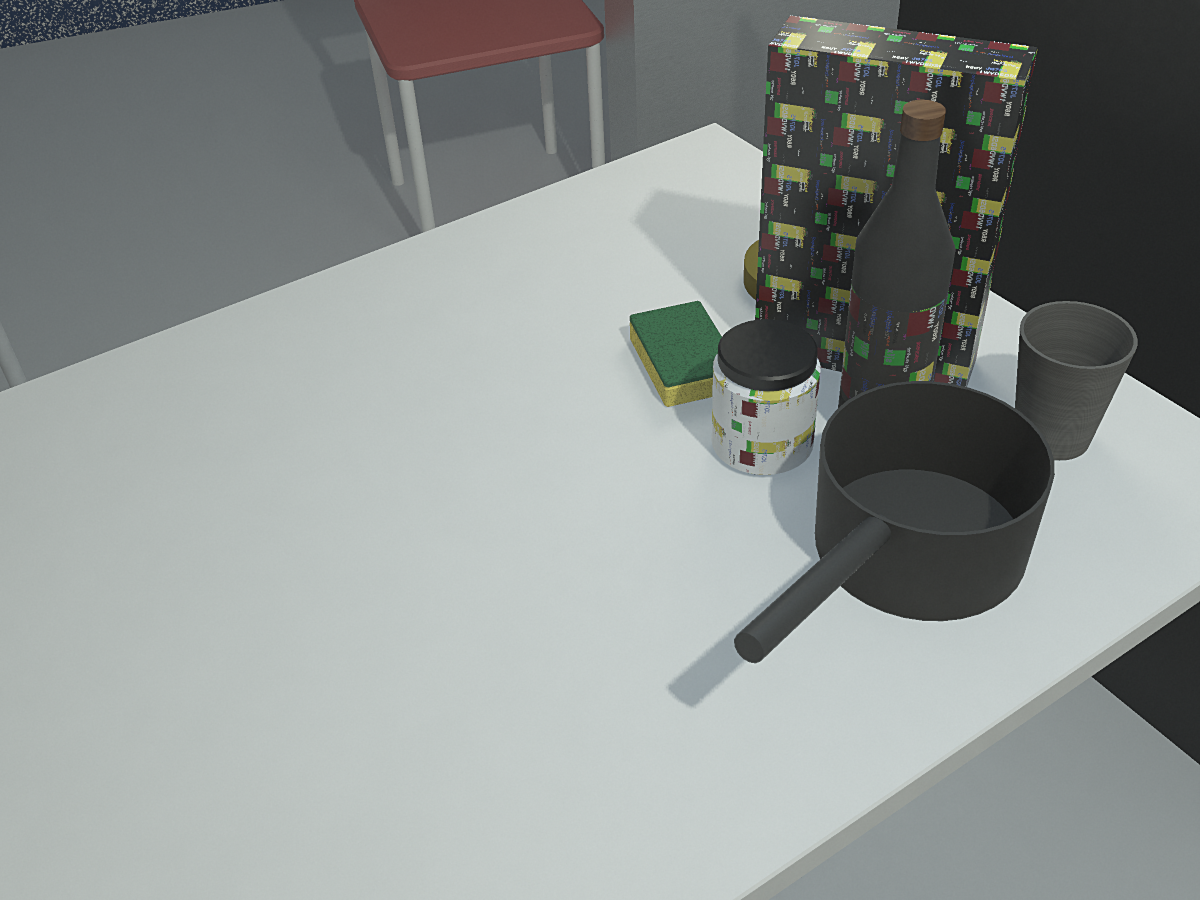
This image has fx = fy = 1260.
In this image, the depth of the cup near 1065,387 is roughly 99.8 centimeters.
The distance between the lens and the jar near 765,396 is 100.2 centimeters.
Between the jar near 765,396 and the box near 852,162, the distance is 20.5 centimeters.
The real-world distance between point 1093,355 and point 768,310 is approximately 28.1 centimeters.
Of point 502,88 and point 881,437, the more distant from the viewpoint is point 502,88.
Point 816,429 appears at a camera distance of 110.4 centimeters.
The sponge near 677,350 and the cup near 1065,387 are 33.7 centimeters apart.
